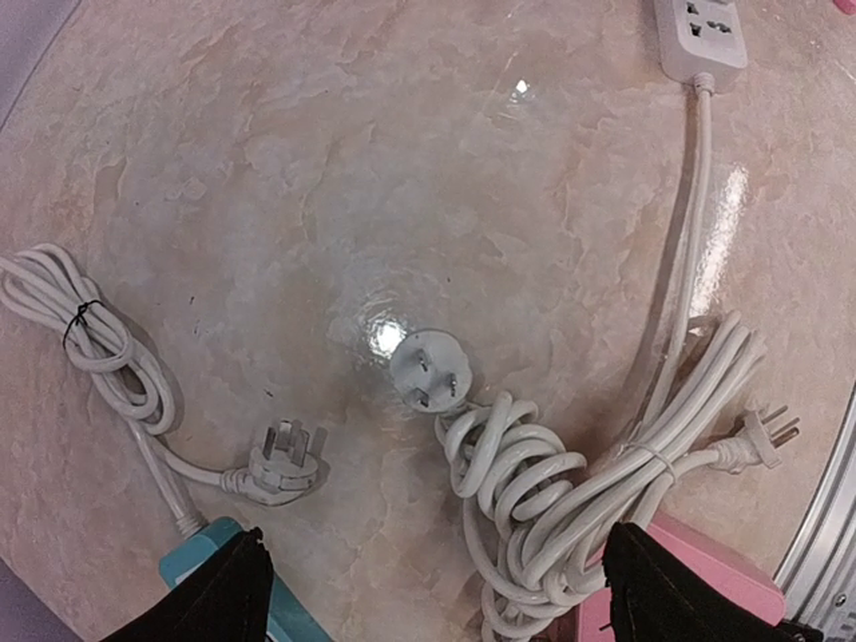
(1) Getting the teal power strip to the plug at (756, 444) means moving it which way on screen, right or left?
Solution: right
(2) In the camera image, is the teal power strip up or down from the plug?
Solution: down
